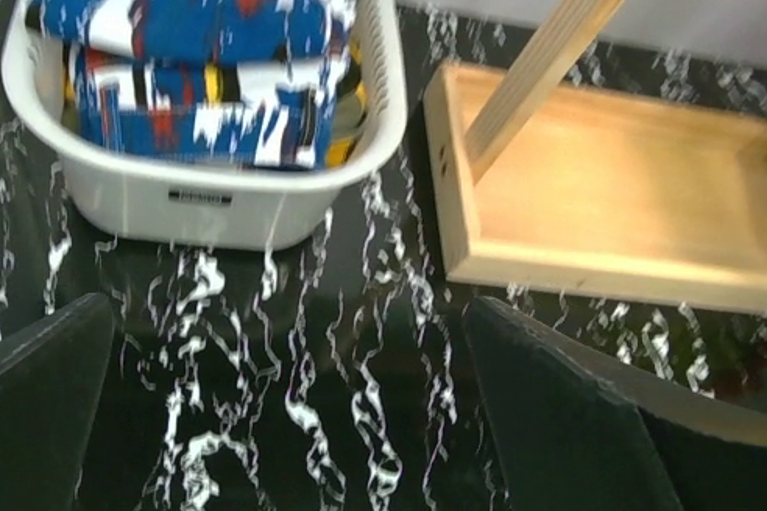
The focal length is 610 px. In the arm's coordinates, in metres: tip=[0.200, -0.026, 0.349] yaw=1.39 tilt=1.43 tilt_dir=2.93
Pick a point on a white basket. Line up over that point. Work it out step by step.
White basket: at (141, 198)
Spot straight below the gripper: (195, 503)
Gap right in the picture ≈ -0.065 m
Gap up in the picture ≈ 0.193 m
Picture right, in the arm's axes = (cos(yaw), sin(yaw)) = (cos(1.39), sin(1.39)) = (0.180, 0.984)
Picture up, in the arm's axes = (-sin(yaw), cos(yaw)) = (-0.984, 0.180)
Move = gap right × picture right + gap up × picture up = -0.065 × (0.180, 0.984) + 0.193 × (-0.984, 0.180) = (-0.202, -0.029) m
New position = tip + move = (0.200, -0.026) + (-0.202, -0.029) = (-0.002, -0.055) m
Length of the move = √((-0.202)² + (-0.029)²) = 0.204 m
Lined up before the move (within 0.02 m)? 0.204 ≥ 0.02, so no
